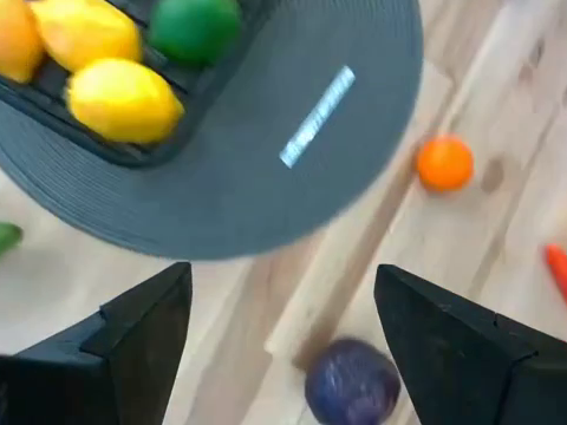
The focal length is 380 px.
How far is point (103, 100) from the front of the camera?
0.224 meters

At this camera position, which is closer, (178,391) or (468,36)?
(178,391)

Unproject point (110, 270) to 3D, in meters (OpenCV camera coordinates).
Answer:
(-0.124, 0.042, 0.265)

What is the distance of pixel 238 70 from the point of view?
0.979 ft

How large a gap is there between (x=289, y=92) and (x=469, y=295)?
0.225 metres

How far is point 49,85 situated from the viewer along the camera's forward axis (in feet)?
0.864

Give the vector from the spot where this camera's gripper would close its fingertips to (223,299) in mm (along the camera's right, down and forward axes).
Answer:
(-47, 45, 172)

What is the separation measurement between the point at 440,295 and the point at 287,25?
284 millimetres

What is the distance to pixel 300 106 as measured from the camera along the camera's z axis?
308 millimetres

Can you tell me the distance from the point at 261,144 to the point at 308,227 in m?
0.074

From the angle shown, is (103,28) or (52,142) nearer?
(103,28)

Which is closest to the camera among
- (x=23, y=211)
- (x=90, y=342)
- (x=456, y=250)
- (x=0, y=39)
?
(x=90, y=342)

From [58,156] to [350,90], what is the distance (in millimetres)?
231

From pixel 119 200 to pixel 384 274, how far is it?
22.2cm

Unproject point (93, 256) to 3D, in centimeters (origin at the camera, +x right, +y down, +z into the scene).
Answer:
(-13.6, 3.2, 26.4)

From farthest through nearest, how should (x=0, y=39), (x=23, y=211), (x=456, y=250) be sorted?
(x=456, y=250), (x=23, y=211), (x=0, y=39)

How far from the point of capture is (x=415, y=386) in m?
0.089

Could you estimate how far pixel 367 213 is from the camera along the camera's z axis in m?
0.315

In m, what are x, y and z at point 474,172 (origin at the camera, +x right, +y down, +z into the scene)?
(0.164, -0.034, 0.341)

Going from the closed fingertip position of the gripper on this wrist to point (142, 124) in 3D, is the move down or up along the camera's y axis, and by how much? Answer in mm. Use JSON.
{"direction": "up", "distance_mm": 77}

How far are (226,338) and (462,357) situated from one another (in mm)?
230

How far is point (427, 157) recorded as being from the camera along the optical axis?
0.311 meters

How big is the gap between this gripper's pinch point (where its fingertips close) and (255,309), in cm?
18.7

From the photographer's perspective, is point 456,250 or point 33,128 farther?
point 456,250

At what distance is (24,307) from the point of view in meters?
0.250

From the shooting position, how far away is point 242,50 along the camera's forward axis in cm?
30.0

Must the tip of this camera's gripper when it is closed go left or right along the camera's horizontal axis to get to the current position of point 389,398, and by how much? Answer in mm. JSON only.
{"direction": "right", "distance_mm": 66}
